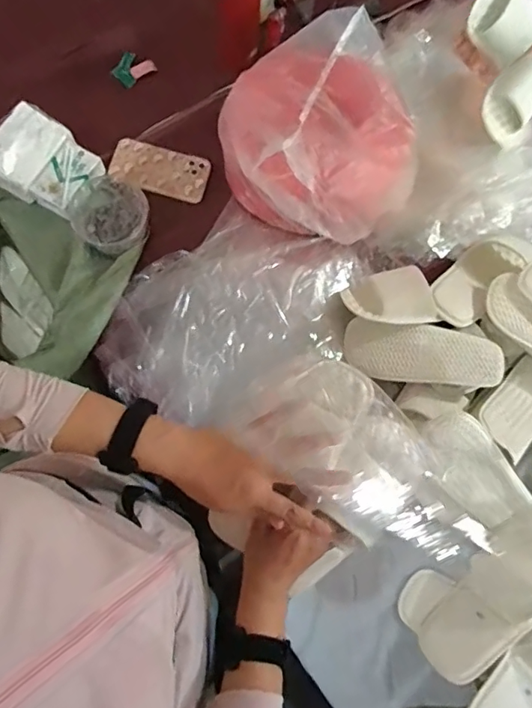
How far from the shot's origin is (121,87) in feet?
2.81

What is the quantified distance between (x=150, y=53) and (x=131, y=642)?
920 millimetres

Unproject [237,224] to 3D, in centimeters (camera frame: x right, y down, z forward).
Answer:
(-4.6, -21.4, 80.7)

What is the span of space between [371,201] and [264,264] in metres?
0.18

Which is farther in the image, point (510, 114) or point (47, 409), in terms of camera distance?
point (510, 114)

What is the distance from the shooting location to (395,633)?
68.6 cm

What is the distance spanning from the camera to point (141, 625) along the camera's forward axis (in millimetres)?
311

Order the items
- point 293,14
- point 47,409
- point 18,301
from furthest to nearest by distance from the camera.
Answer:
point 293,14 → point 18,301 → point 47,409

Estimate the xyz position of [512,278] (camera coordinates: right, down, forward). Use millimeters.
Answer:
(371, -114, 737)

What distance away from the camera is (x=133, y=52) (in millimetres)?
881

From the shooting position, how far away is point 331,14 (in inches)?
28.24

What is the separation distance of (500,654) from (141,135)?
0.93 metres

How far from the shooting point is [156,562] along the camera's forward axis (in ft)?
1.11

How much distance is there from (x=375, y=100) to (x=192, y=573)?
0.68 metres

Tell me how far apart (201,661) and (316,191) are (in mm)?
542

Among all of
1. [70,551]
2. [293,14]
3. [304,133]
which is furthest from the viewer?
[293,14]

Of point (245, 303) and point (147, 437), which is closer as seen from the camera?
point (147, 437)

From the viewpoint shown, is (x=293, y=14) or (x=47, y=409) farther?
(x=293, y=14)

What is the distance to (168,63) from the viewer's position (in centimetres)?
86.2

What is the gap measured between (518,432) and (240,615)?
0.46 m

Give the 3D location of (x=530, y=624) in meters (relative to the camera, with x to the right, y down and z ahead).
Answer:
(0.326, 0.334, 0.606)

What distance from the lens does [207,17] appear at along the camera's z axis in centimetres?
85.6

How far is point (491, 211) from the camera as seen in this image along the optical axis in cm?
79.8
